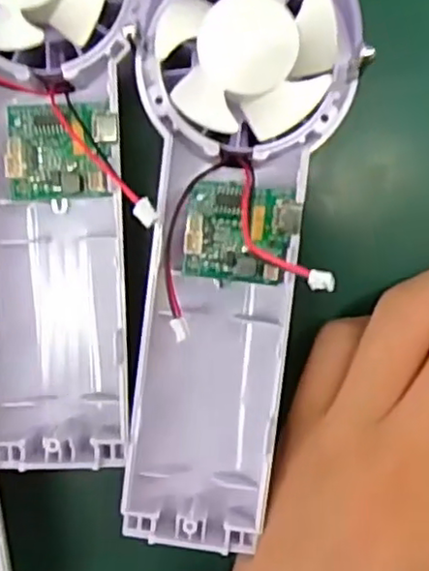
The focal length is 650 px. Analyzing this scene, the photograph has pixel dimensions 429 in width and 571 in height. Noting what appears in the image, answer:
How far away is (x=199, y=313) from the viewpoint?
0.660 feet

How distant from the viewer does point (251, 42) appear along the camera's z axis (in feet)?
0.551

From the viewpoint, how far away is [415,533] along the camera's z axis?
0.533 feet

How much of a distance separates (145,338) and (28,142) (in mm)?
68

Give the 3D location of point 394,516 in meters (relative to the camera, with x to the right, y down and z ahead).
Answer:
(0.045, 0.057, 0.167)

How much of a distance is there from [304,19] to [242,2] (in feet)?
0.056

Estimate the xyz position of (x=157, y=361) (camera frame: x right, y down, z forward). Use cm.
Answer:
(-1.7, 2.2, 19.7)

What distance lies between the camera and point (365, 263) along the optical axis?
1.795 ft

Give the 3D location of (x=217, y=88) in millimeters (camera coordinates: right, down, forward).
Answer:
(1, -53, 172)

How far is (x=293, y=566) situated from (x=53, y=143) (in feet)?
0.450

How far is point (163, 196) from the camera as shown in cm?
19.0

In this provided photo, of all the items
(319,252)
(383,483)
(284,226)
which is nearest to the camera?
(383,483)

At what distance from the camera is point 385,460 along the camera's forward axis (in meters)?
0.172

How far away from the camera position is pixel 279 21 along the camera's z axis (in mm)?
169

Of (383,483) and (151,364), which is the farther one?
(151,364)

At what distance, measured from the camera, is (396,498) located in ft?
0.548

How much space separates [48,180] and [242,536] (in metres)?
0.121

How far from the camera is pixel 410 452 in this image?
0.555 feet

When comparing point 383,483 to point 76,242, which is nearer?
point 383,483

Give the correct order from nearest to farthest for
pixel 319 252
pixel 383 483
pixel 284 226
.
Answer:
pixel 383 483 < pixel 284 226 < pixel 319 252

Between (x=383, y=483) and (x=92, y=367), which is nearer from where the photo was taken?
(x=383, y=483)

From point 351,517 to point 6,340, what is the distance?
0.360 feet
